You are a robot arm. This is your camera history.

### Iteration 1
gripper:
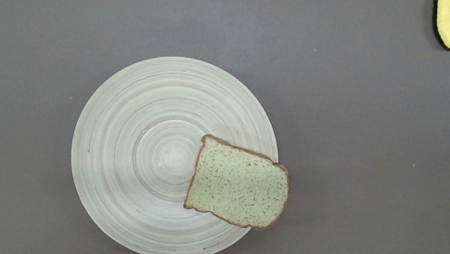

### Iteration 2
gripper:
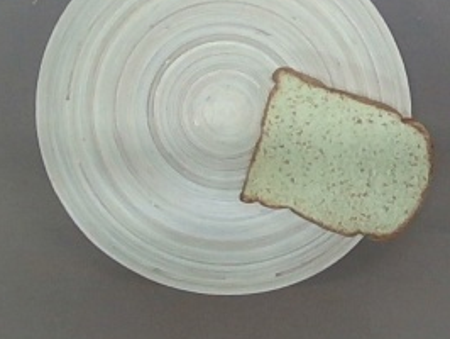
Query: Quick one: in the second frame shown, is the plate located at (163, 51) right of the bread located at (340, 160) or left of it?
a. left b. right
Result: a. left
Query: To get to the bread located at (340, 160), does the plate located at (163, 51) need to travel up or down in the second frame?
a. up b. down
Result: b. down
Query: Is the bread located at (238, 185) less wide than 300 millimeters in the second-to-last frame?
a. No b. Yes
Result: b. Yes
